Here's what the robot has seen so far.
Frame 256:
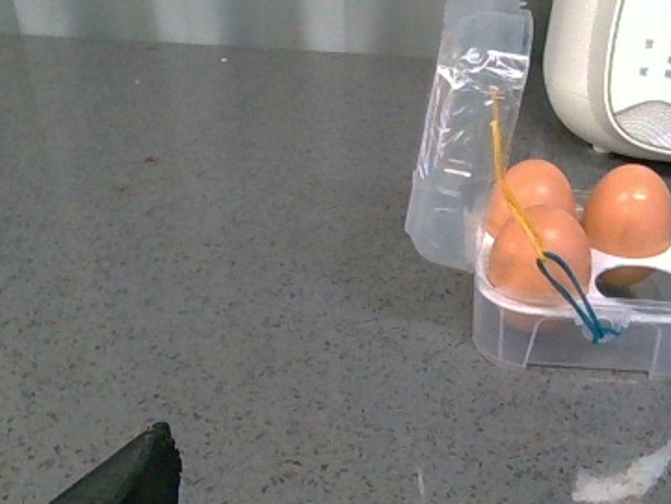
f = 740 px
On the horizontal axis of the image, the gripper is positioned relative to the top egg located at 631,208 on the left.
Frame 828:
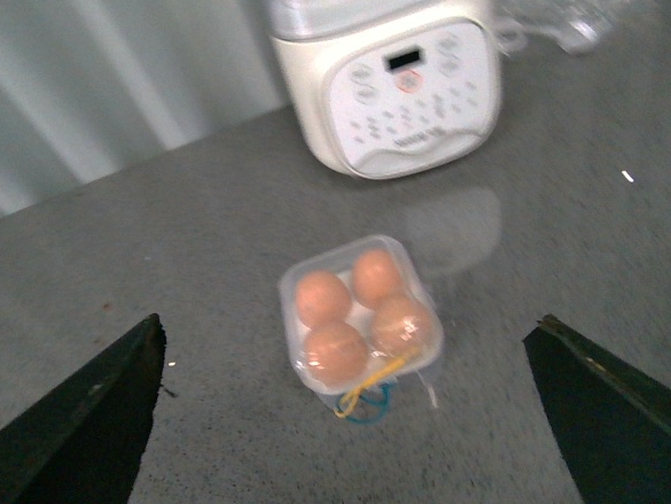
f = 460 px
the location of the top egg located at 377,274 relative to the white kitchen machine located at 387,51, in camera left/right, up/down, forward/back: 1.6 centimeters to the left, 17.8 centimeters down and 4.5 centimeters back
